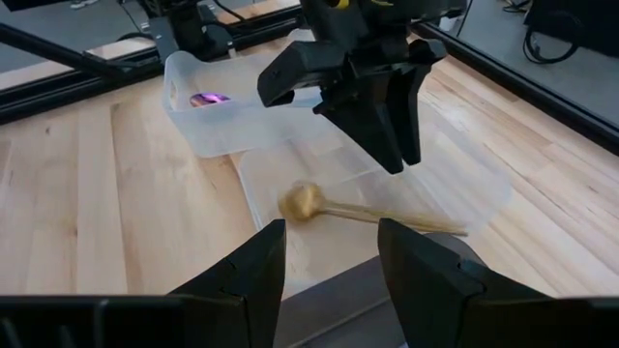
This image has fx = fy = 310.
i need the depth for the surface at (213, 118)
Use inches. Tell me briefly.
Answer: Along the camera's viewing axis, the surface at (213, 118) is 14.1in out.
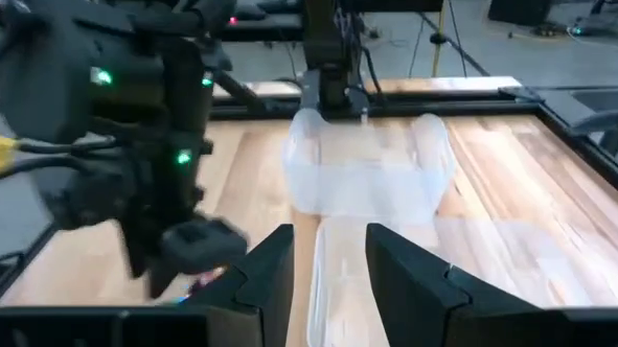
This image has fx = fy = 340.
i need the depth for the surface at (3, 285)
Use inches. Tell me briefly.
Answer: Along the camera's viewing axis, the surface at (3, 285) is 14.0in out.
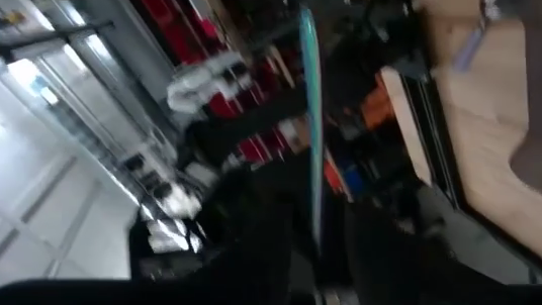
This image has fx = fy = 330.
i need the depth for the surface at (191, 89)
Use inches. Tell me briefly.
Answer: Along the camera's viewing axis, the surface at (191, 89) is 95.3in out.
